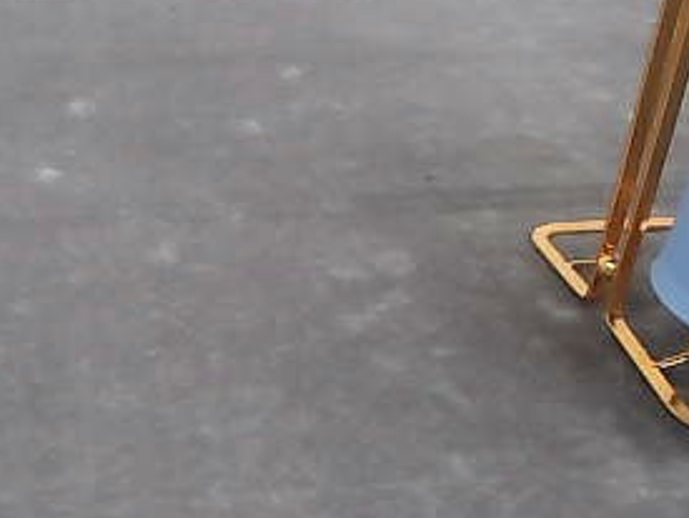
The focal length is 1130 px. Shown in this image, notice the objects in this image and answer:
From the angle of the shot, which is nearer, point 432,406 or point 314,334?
point 432,406

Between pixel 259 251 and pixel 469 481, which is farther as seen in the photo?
pixel 259 251

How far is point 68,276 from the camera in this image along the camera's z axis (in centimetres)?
39.3

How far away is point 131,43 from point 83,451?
1.118ft

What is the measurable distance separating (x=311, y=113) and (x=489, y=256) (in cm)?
14.6

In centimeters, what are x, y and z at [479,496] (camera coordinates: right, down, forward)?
(3.7, 6.5, 31.2)

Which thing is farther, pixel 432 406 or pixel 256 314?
pixel 256 314

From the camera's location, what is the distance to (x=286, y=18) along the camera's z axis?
66.0 centimetres

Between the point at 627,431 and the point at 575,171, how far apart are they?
0.598 ft

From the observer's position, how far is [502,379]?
14.25 inches

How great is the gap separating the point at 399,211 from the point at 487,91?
14.5 cm

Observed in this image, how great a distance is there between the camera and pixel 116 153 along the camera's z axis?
0.484 meters

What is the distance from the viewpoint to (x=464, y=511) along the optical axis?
12.04 inches

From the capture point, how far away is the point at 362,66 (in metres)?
0.600

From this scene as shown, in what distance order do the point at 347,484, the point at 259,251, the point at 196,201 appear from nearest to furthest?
1. the point at 347,484
2. the point at 259,251
3. the point at 196,201

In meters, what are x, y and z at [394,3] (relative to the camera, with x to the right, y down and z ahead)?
(0.029, -0.153, 0.698)

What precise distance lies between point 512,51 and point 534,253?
0.743ft

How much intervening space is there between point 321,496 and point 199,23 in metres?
0.397

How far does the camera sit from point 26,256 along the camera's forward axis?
0.401 meters

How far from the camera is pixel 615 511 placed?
31.2 centimetres

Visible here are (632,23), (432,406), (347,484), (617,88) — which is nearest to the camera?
(347,484)

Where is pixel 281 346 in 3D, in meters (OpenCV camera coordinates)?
(-0.020, 0.028, 0.367)

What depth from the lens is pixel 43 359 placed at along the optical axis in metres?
0.349
